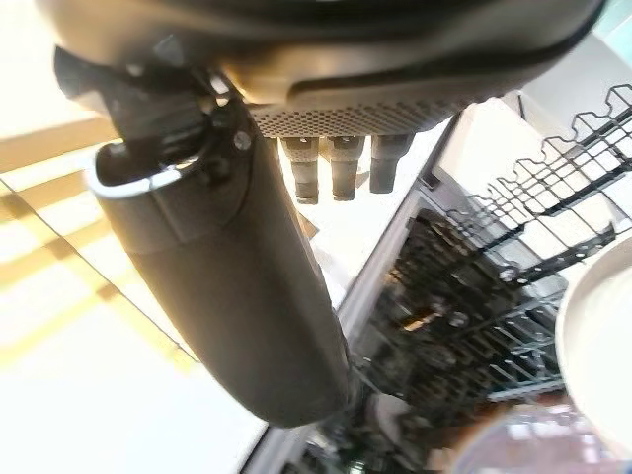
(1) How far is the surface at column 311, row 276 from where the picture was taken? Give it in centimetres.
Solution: ~7.3 cm
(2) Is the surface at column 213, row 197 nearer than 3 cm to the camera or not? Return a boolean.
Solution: false
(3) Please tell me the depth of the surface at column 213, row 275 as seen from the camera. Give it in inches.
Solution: ~2.4 in
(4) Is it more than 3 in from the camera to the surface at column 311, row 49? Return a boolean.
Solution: false
